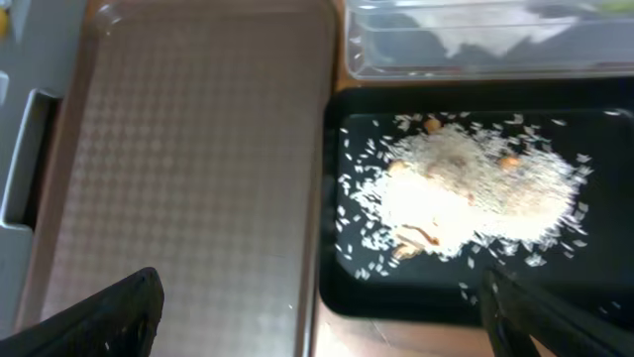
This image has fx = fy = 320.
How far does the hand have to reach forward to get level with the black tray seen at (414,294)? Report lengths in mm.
about 136 mm
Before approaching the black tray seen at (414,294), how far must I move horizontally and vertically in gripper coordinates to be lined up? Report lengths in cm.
right: 8.5 cm, then down: 13.2 cm
